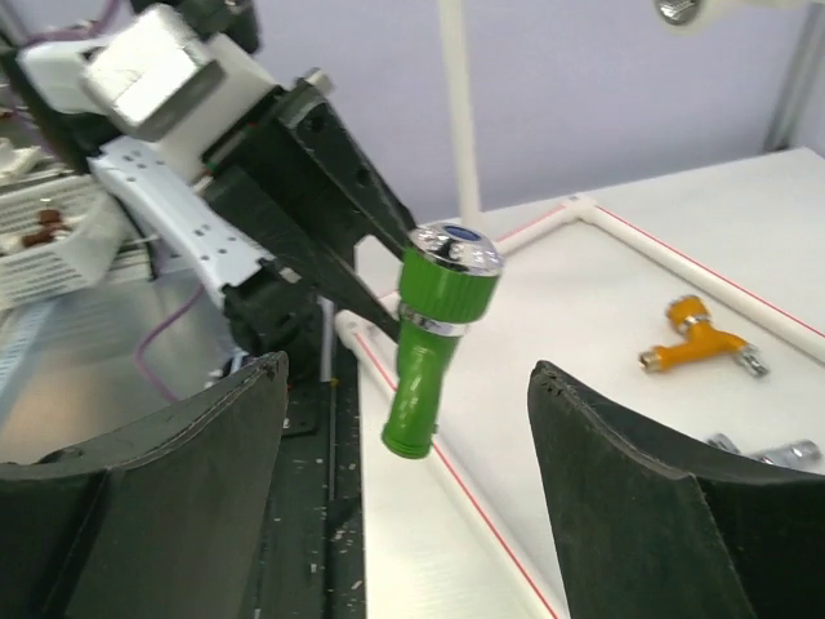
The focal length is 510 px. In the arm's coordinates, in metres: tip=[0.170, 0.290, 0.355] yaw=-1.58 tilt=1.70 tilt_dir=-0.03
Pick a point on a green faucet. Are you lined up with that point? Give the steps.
Green faucet: pixel (451, 271)
Going straight down, the gripper lands: below the image
Error right in the image ≈ 0.016 m
Error up in the image ≈ 0.046 m
Image right, in the arm's axes = (cos(yaw), sin(yaw)) = (cos(-1.58), sin(-1.58)) = (-0.009, -1.000)
Image up, in the arm's axes = (-sin(yaw), cos(yaw)) = (1.000, -0.009)
Move = error right × image right + error up × image up = 0.016 × (-0.009, -1.000) + 0.046 × (1.000, -0.009) = (0.046, -0.016) m
Goal = tip + move = (0.170, 0.290) + (0.046, -0.016) = (0.216, 0.274) m
Distance to move = √(0.046² + (-0.016)²) = 0.049 m
Lined up (within 0.02 m)? 0.049 ≥ 0.02, so no
